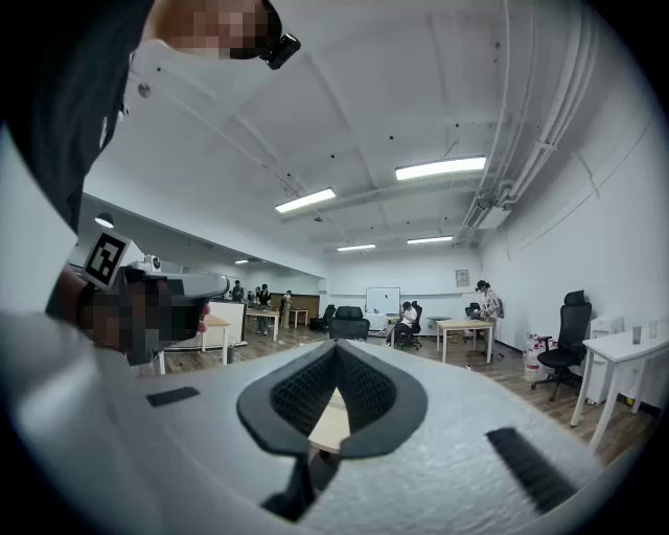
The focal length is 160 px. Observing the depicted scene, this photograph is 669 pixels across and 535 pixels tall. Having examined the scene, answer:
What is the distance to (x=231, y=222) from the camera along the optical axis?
303.4cm

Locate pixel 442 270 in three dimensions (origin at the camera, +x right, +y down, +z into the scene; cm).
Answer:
(353.8, 27.7, 466.6)

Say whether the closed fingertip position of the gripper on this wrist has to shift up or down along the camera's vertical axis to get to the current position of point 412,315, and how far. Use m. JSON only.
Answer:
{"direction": "down", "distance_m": 1.397}

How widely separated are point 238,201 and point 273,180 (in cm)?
97.9

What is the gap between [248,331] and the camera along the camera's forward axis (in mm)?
4252

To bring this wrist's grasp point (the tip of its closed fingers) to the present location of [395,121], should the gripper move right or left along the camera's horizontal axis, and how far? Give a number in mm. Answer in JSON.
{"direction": "right", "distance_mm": 900}

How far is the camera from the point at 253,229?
11.702ft

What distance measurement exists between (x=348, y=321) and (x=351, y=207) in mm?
2683

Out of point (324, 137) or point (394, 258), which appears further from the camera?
point (394, 258)

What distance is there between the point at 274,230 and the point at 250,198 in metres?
1.096

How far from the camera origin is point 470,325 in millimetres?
2269

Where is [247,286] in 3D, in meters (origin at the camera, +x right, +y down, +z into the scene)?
(-3.884, 1.081, 6.191)

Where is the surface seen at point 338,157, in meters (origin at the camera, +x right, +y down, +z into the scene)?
(0.021, -1.958, 2.611)

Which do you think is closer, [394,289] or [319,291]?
[394,289]

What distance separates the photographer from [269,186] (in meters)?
3.277

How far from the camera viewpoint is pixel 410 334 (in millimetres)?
3840

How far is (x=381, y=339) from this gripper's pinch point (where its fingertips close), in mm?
2259

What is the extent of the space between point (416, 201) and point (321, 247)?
13.190ft

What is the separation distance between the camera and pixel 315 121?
1973 millimetres

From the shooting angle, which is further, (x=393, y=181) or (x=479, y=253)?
(x=479, y=253)

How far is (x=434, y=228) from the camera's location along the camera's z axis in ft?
13.207

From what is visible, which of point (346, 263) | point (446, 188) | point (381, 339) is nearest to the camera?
point (381, 339)

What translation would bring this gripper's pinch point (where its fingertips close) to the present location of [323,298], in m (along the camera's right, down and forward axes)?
(-0.550, 1.453, 6.232)

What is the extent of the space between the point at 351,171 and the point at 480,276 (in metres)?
5.068

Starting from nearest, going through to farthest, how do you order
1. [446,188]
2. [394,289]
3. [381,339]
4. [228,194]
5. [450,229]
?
1. [381,339]
2. [446,188]
3. [228,194]
4. [450,229]
5. [394,289]

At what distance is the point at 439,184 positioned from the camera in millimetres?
2679

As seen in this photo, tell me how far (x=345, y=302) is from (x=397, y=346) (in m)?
2.609
